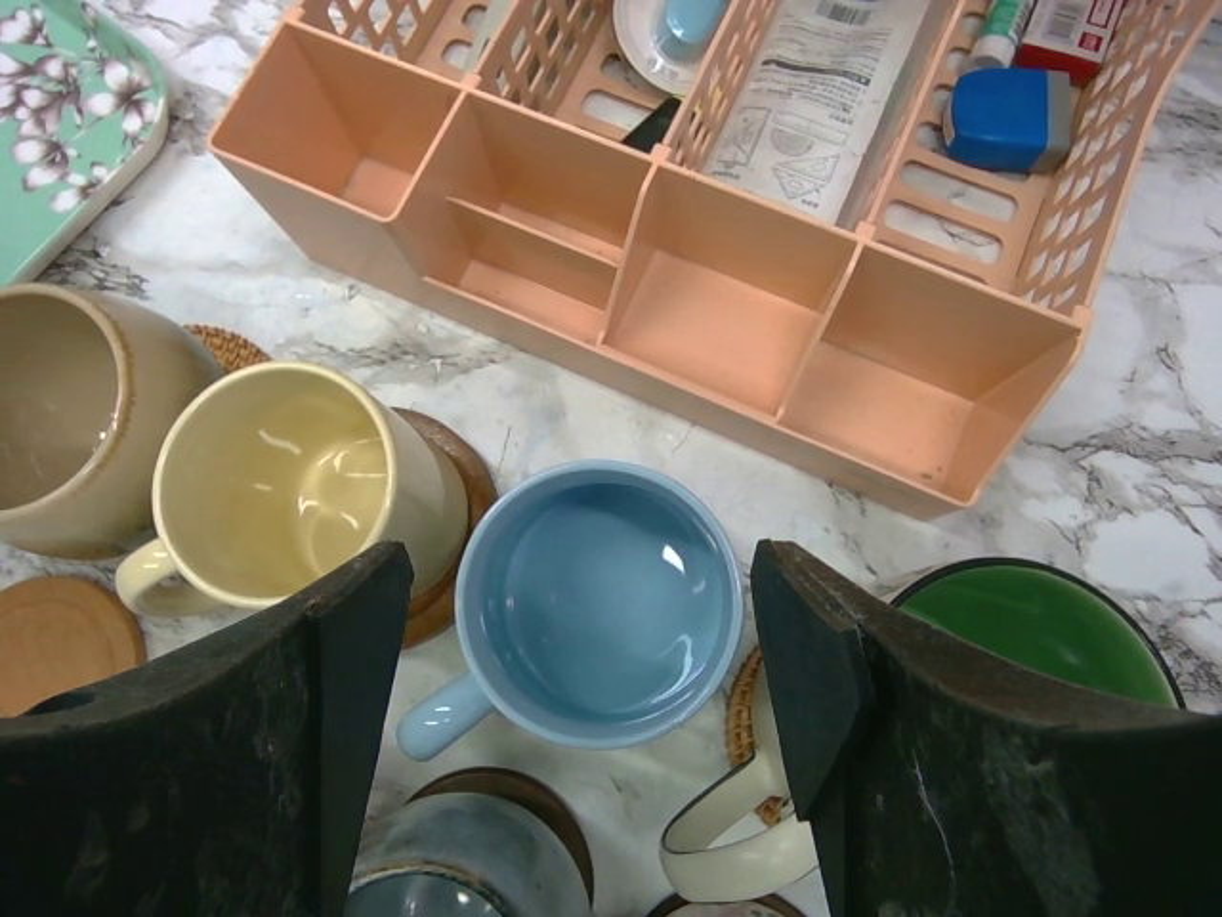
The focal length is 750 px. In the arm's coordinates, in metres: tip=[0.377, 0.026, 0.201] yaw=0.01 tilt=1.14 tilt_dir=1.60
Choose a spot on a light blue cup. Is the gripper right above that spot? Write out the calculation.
Light blue cup: pixel (600, 587)
Going straight down, the gripper lands at: (608, 610)
Offset right in the image ≈ -0.003 m
Offset up in the image ≈ 0.010 m
Image right, in the arm's axes = (cos(yaw), sin(yaw)) = (cos(0.01), sin(0.01)) = (1.000, 0.010)
Image up, in the arm's axes = (-sin(yaw), cos(yaw)) = (-0.010, 1.000)
Move = offset right · image right + offset up · image up = -0.003 · (1.000, 0.010) + 0.010 · (-0.010, 1.000) = (-0.003, 0.010) m
Target = tip + move = (0.377, 0.026) + (-0.003, 0.010) = (0.374, 0.036) m
Length of the move = √((-0.003)² + 0.010²) = 0.010 m
Lined up (within 0.02 m)? 0.010 < 0.02, so yes
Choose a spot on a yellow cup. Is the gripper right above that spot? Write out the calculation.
Yellow cup: pixel (287, 472)
Going straight down, the gripper lands at: (608, 610)
Offset right in the image ≈ -0.128 m
Offset up in the image ≈ 0.054 m
Image right, in the arm's axes = (cos(yaw), sin(yaw)) = (cos(0.01), sin(0.01)) = (1.000, 0.010)
Image up, in the arm's axes = (-sin(yaw), cos(yaw)) = (-0.010, 1.000)
Move = offset right · image right + offset up · image up = -0.128 · (1.000, 0.010) + 0.054 · (-0.010, 1.000) = (-0.129, 0.053) m
Target = tip + move = (0.377, 0.026) + (-0.129, 0.053) = (0.248, 0.079) m
Length of the move = √((-0.129)² + 0.053²) = 0.139 m
Lined up (within 0.02 m)? 0.139 ≥ 0.02, so no
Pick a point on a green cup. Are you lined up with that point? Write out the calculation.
Green cup: pixel (1028, 612)
Going straight down, the gripper lands at: (608, 610)
Offset right in the image ≈ 0.139 m
Offset up in the image ≈ -0.007 m
Image right, in the arm's axes = (cos(yaw), sin(yaw)) = (cos(0.01), sin(0.01)) = (1.000, 0.010)
Image up, in the arm's axes = (-sin(yaw), cos(yaw)) = (-0.010, 1.000)
Move = offset right · image right + offset up · image up = 0.139 · (1.000, 0.010) + (-0.007) · (-0.010, 1.000) = (0.139, -0.006) m
Target = tip + move = (0.377, 0.026) + (0.139, -0.006) = (0.516, 0.020) m
Length of the move = √(0.139² + (-0.006)²) = 0.139 m
Lined up (within 0.02 m)? 0.139 ≥ 0.02, so no
